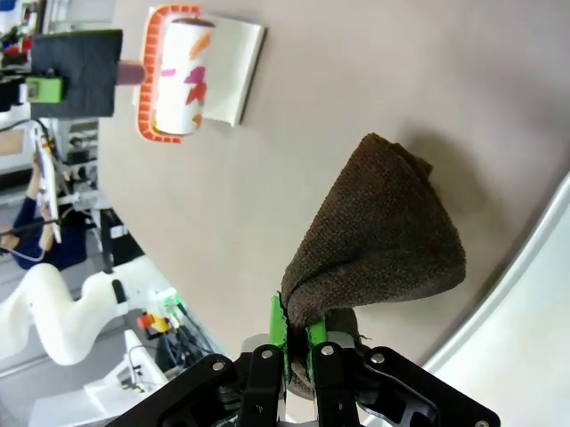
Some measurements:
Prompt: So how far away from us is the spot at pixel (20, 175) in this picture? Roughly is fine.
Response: In this image, the depth of the spot at pixel (20, 175) is roughly 3.98 m.

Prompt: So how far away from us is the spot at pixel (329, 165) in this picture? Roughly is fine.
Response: In this image, the depth of the spot at pixel (329, 165) is roughly 0.27 m.

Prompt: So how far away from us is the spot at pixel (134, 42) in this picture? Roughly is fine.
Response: In this image, the depth of the spot at pixel (134, 42) is roughly 0.47 m.

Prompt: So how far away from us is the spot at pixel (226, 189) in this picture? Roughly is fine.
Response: In this image, the depth of the spot at pixel (226, 189) is roughly 0.37 m.

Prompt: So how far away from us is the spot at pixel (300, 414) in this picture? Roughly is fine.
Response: In this image, the depth of the spot at pixel (300, 414) is roughly 0.38 m.

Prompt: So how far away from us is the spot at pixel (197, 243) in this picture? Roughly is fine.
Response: In this image, the depth of the spot at pixel (197, 243) is roughly 0.44 m.

